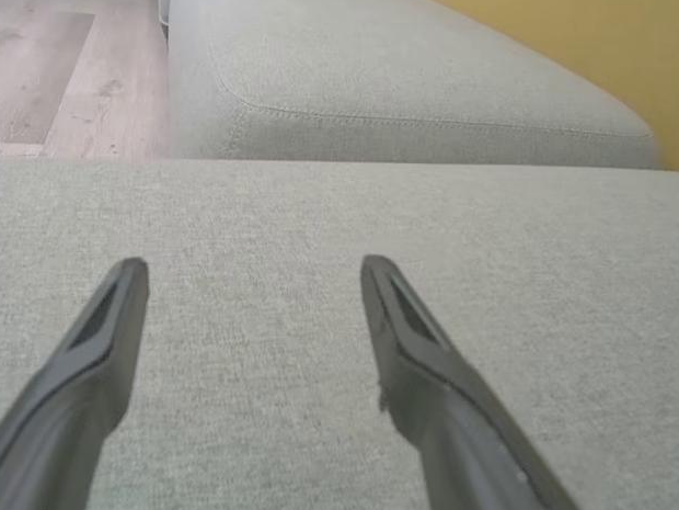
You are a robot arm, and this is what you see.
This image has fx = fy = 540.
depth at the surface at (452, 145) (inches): 23
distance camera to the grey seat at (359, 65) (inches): 24
